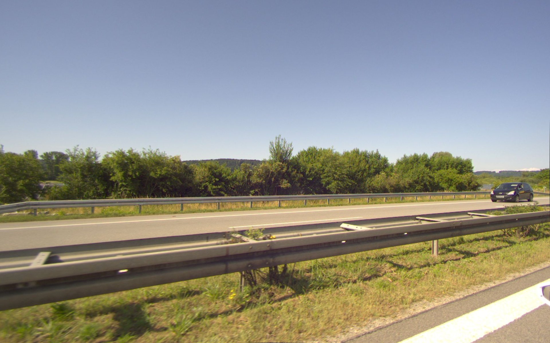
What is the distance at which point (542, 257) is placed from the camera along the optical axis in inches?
211

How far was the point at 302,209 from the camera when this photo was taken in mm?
15213

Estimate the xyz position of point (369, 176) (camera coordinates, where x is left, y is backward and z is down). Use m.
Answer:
(-11.89, -36.43, 0.40)

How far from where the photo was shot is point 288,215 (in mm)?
12198

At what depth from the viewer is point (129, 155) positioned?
70.2 ft

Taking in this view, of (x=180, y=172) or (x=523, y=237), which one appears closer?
(x=523, y=237)

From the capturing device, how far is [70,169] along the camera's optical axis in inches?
815

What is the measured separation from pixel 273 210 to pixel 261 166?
13.1 metres

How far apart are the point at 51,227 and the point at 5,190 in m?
15.3

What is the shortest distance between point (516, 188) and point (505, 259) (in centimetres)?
2467

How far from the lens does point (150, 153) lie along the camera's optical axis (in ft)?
75.1

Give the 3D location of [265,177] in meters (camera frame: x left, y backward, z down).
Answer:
(1.16, -27.60, 0.33)

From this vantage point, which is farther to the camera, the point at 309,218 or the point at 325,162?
the point at 325,162

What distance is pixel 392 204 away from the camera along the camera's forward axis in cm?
1879

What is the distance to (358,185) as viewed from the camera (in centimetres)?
3526

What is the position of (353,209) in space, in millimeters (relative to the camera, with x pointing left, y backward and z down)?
(-4042, -14945, 1825)

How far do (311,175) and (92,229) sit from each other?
24447 mm

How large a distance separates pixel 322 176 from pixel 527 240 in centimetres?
2470

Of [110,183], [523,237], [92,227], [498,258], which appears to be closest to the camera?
[498,258]

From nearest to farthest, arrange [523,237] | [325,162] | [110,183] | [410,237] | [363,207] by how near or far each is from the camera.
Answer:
[410,237] → [523,237] → [363,207] → [110,183] → [325,162]

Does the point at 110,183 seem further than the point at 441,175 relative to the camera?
No

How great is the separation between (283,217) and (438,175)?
4170 cm

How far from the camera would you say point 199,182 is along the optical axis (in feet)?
82.6
